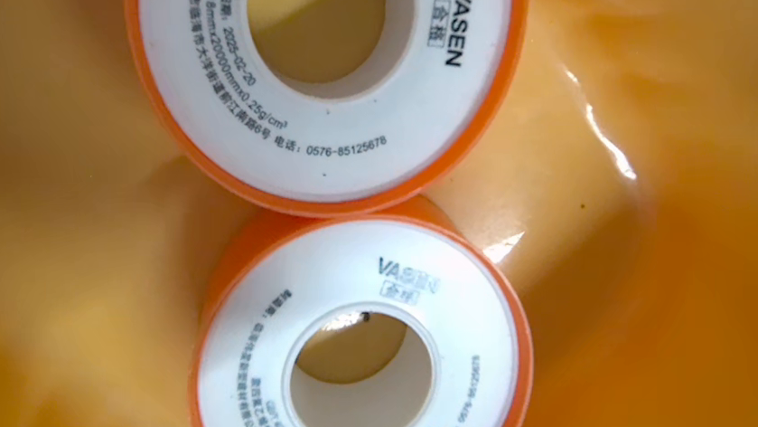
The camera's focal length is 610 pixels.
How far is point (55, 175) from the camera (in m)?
0.127
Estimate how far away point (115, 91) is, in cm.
12.6
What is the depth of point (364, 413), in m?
0.136
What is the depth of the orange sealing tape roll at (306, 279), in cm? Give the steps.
Real span ≈ 7.0 cm
Edge pixels: (190, 389), (531, 357)
Span in pixels = √((531 - 190)² + (389 - 357)²) = 342 px
Depth = focal length · real span / span in pixels = 610 · 7.0 / 342 = 12.5 cm
